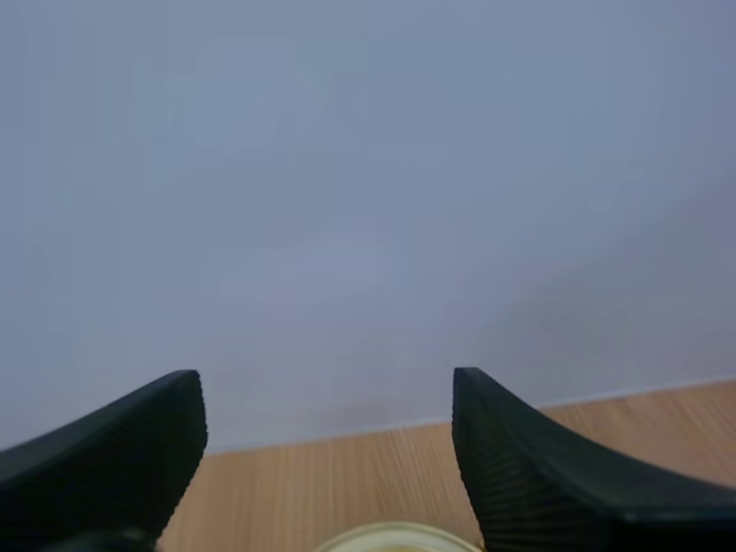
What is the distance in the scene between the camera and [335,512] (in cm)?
35.3

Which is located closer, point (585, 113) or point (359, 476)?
point (585, 113)

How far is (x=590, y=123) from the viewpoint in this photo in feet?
0.697

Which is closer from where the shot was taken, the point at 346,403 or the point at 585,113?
the point at 585,113

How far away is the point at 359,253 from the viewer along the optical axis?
253 mm

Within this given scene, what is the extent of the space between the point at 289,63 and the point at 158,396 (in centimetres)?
13.7

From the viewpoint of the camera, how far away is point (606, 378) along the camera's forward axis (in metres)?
0.388

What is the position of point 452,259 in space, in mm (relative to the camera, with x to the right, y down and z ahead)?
(45, -9, 265)

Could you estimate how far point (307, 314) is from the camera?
0.284 m

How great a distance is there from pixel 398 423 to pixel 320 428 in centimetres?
7.0

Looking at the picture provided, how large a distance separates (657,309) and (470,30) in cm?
25.7

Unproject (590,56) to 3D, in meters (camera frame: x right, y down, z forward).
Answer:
(0.092, -0.094, 0.191)

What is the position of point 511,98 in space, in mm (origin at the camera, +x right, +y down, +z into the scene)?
(60, -79, 199)

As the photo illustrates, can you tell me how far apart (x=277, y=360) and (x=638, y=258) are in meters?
0.250

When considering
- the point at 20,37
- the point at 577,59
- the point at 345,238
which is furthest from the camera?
the point at 345,238

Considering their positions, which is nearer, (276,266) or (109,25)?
(109,25)

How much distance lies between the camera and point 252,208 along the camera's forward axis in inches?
8.78

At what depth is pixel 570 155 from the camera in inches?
8.81

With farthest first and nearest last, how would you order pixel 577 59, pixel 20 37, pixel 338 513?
pixel 338 513 → pixel 577 59 → pixel 20 37

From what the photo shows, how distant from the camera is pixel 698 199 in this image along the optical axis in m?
0.254

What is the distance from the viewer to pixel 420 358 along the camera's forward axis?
33.4 centimetres

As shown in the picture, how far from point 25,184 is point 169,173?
6.3 centimetres

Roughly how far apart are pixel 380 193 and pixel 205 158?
84 mm
